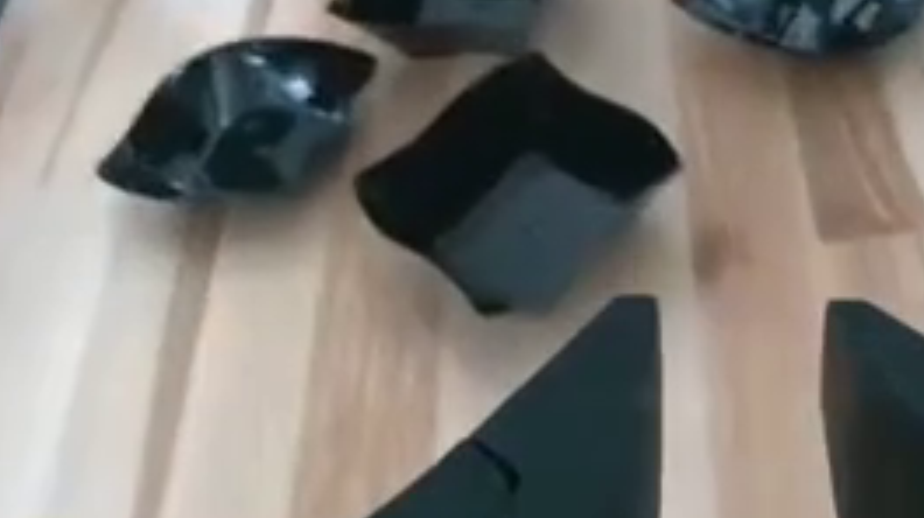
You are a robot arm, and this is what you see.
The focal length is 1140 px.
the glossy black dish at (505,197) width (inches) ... 3.1
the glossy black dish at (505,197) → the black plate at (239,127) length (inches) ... 4.4
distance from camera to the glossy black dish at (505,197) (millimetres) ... 407
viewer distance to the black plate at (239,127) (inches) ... 17.2
